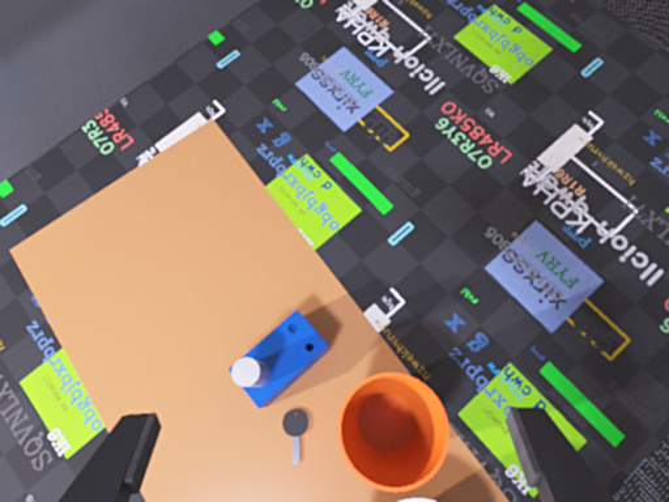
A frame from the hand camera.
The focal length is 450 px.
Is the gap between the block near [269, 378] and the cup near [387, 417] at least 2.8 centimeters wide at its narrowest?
yes
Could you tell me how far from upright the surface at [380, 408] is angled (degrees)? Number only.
90
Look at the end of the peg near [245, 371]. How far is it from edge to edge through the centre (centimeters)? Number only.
2.4
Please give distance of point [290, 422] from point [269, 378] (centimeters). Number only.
6.3
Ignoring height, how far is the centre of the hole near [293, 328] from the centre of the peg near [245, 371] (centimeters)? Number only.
5.5
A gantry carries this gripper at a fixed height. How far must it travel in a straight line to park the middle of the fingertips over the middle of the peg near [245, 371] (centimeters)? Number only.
9.3
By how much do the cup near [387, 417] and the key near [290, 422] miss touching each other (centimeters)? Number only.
4.7
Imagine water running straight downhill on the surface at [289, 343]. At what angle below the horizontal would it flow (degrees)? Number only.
0
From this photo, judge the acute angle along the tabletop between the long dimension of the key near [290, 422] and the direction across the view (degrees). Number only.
82
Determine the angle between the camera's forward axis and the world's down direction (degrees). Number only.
17
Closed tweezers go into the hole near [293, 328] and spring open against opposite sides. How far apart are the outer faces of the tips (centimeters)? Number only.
1.0
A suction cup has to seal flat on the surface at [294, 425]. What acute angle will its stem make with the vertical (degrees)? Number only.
0
